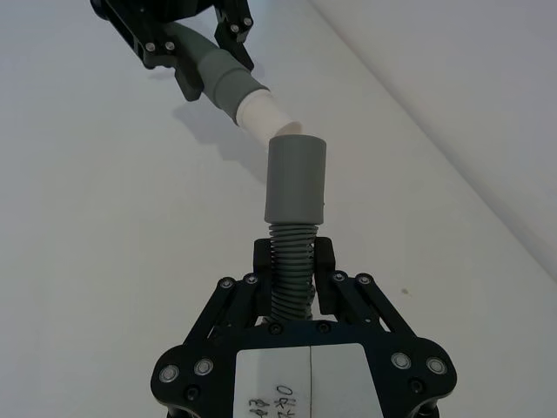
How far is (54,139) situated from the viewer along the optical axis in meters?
0.296

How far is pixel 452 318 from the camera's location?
0.794 ft

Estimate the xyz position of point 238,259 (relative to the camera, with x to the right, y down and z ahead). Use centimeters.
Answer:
(-3.1, 3.7, 24.9)

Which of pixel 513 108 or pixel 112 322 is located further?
pixel 513 108

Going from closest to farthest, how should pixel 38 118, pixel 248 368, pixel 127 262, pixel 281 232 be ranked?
pixel 248 368, pixel 281 232, pixel 127 262, pixel 38 118

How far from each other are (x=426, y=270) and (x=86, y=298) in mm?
242

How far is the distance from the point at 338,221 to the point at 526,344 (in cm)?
15.7

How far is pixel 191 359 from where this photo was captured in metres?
0.108

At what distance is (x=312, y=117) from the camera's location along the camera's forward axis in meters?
0.365

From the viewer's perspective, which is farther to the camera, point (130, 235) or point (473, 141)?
point (473, 141)

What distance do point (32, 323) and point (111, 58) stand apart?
302 mm

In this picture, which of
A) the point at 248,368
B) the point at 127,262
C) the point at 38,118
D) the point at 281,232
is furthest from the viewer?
the point at 38,118

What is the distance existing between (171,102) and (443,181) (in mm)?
283

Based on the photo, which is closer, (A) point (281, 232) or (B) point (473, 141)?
(A) point (281, 232)

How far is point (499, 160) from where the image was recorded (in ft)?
1.113

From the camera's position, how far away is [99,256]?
236 millimetres

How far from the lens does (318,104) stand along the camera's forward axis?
1.252ft

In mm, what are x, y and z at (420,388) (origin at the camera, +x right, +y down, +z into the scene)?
(41, 53, 99)

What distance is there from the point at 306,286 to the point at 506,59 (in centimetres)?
30.4

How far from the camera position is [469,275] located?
0.267 meters

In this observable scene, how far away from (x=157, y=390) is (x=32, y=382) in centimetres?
13.6

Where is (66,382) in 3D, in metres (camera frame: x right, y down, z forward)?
(-0.117, 0.096, 0.186)

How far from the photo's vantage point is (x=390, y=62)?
445 mm
